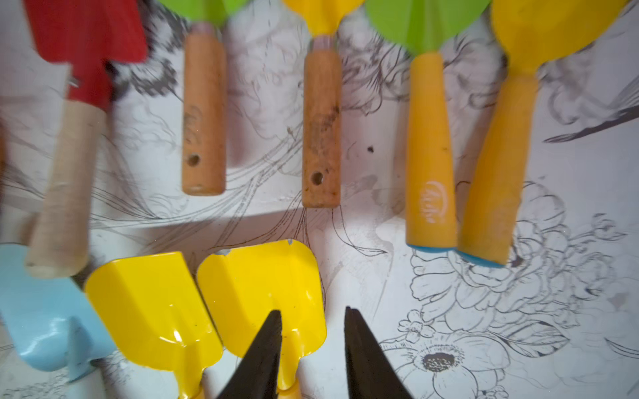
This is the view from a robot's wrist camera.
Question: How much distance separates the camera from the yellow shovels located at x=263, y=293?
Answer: The yellow shovels located at x=263, y=293 sits 14.5 cm from the camera.

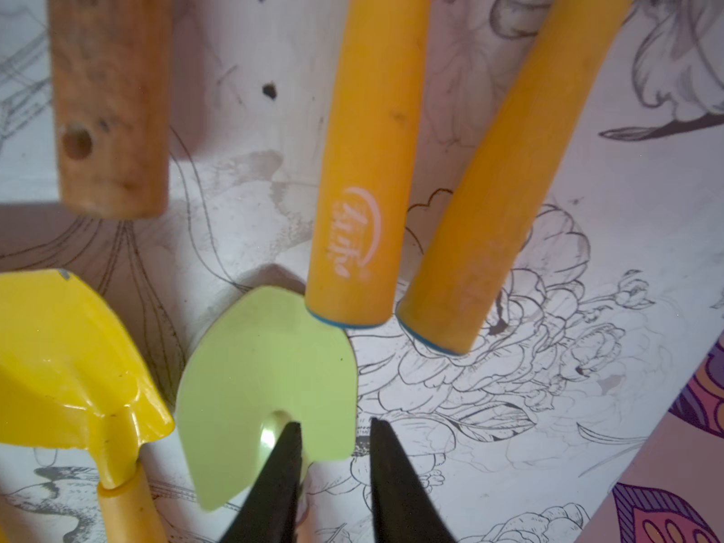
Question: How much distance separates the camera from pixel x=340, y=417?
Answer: Pixel x=340, y=417 sits 13.9 cm from the camera.

